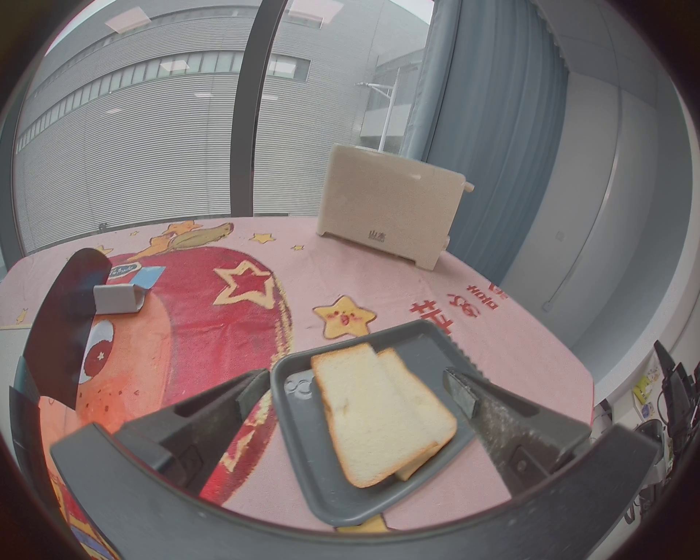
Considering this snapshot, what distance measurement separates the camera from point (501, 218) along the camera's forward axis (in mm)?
1064

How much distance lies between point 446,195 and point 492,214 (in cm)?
108.7

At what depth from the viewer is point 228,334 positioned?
0.144 meters

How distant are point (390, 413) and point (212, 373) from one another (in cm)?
12.6

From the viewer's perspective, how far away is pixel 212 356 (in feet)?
0.407

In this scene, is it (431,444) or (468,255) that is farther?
(468,255)

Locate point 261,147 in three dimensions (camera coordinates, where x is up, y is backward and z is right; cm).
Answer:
(44.1, -51.4, -28.8)

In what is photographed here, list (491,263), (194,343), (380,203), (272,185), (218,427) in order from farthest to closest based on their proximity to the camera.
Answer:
(491,263) > (272,185) > (380,203) > (194,343) > (218,427)

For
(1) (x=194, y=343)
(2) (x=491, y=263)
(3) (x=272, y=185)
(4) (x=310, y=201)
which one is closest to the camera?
(1) (x=194, y=343)

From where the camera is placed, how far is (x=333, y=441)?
0.284 feet

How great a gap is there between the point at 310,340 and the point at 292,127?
0.686m

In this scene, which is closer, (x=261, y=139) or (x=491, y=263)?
(x=261, y=139)

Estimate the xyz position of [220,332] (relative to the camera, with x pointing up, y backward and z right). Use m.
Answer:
(-0.044, -0.143, -0.110)

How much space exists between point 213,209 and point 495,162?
1318 mm

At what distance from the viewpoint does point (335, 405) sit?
103 mm

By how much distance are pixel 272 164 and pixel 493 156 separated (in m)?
1.050

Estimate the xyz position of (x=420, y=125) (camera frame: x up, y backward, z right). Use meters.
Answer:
(0.549, -0.532, 0.250)

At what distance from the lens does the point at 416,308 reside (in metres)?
0.230

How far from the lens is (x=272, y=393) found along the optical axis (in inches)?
4.17

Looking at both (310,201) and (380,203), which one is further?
(310,201)

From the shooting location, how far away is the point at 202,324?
14.5 centimetres

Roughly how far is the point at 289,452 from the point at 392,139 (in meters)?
0.918

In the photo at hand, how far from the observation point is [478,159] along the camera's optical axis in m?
0.706
